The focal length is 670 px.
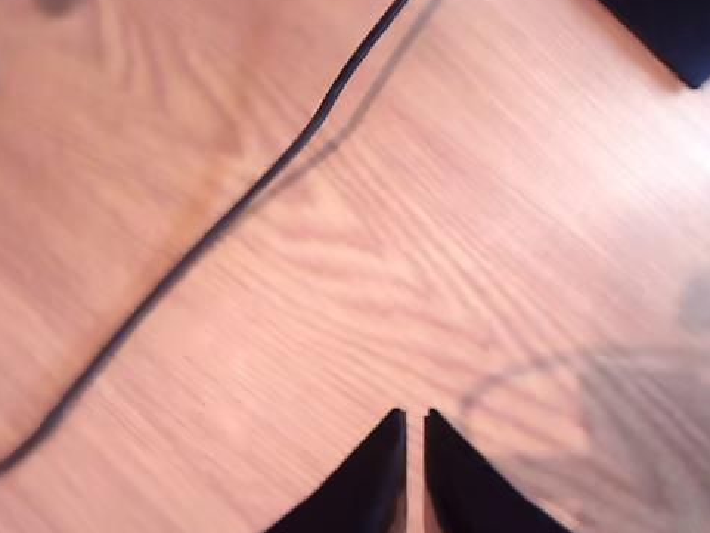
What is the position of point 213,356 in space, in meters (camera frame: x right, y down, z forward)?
(-0.056, 0.036, 0.272)

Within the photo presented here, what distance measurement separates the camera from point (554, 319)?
24.8 cm

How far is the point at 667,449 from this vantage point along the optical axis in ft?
0.769

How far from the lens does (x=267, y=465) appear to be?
26.1 centimetres

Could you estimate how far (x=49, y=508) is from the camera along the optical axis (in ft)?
0.906

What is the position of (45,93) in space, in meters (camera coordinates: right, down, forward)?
(-0.132, -0.074, 0.301)

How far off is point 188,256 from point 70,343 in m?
0.061

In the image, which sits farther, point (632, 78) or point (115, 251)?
point (115, 251)

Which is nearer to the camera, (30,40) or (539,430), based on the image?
(539,430)

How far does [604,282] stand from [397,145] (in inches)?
3.80

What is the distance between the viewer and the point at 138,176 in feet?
0.945

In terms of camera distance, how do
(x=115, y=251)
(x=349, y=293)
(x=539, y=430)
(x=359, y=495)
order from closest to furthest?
1. (x=359, y=495)
2. (x=539, y=430)
3. (x=349, y=293)
4. (x=115, y=251)

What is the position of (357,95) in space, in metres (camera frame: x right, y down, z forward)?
(0.001, -0.070, 0.275)

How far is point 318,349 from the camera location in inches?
10.40

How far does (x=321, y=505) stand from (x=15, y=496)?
237mm

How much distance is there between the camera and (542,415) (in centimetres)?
24.4

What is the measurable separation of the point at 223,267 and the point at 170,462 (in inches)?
3.13

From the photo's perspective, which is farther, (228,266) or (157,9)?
(157,9)

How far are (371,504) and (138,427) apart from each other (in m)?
0.205

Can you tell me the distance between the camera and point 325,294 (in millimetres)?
266

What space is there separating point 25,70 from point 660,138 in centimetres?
26.5

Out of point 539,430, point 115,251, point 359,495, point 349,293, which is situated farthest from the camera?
point 115,251

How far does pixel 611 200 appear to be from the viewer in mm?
251
